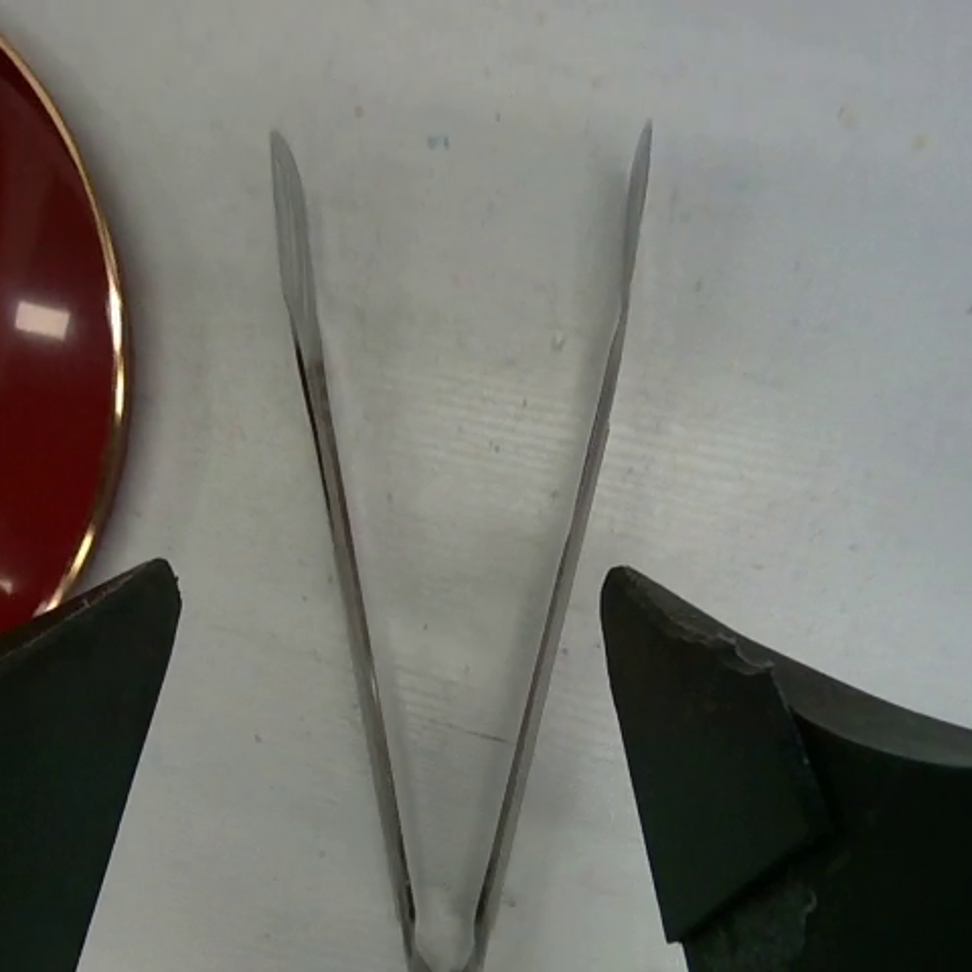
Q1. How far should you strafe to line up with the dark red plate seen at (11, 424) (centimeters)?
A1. 14 centimeters left

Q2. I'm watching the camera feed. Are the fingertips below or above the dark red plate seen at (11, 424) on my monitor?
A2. below

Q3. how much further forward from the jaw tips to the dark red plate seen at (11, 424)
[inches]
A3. about 4 inches

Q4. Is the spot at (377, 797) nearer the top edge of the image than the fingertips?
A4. no

